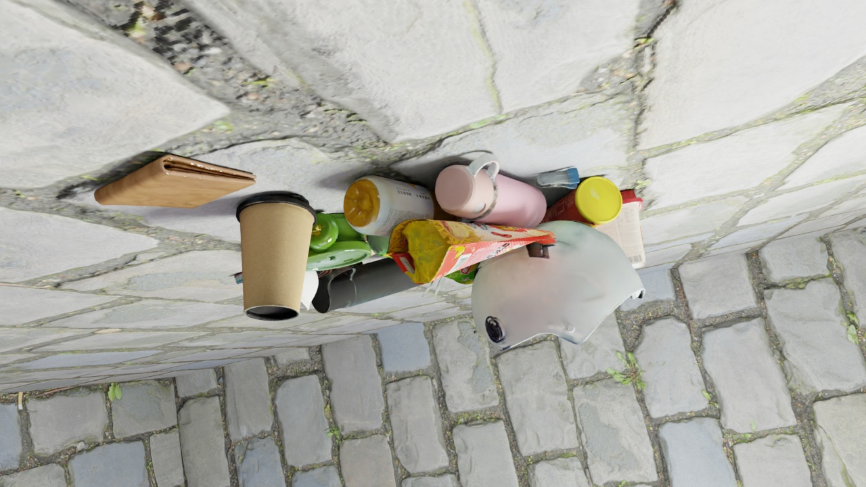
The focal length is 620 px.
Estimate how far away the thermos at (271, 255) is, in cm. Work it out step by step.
Edges: (276, 190), (276, 320)
Actual size across the line of sight ≈ 15.0 cm
Size in pixels = 320 − 190 = 130 px
Depth = focal length × actual size / size in pixels = 620 × 15.0 / 130 = 71.5 cm
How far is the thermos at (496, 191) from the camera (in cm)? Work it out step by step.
Edges: (434, 185), (545, 198)
Actual size across the line of sight ≈ 14.1 cm
Size in pixels = √((545 − 434)² + (198 − 185)²) = 112 px
Depth = focal length × actual size / size in pixels = 620 × 14.1 / 112 = 78.1 cm
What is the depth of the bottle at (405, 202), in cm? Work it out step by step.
Edges: (345, 217), (454, 218)
Actual size across the line of sight ≈ 13.4 cm
Size in pixels = √((454 − 345)² + (218 − 217)²) = 109 px
Depth = focal length × actual size / size in pixels = 620 × 13.4 / 109 = 76.2 cm
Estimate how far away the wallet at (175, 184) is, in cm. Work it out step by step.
Edges: (94, 198), (255, 175)
Actual size across the line of sight ≈ 15.8 cm
Size in pixels = √((255 − 94)² + (198 − 175)²) = 163 px
Depth = focal length × actual size / size in pixels = 620 × 15.8 / 163 = 60.1 cm
